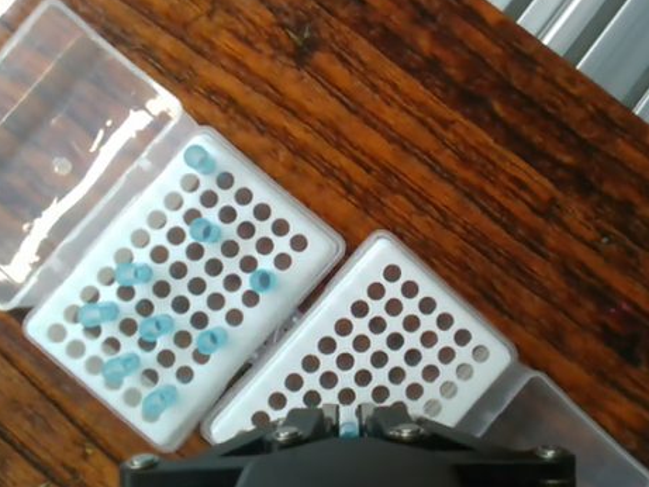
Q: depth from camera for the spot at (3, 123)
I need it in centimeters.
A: Roughly 32.5 cm
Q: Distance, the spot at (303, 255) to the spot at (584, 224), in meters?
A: Roughly 0.156 m
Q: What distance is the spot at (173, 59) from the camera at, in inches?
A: Roughly 13.1 in
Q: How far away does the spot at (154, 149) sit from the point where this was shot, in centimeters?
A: Roughly 28.8 cm
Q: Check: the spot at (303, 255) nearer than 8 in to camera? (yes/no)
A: No
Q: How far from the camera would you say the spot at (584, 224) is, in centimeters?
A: Roughly 32.7 cm
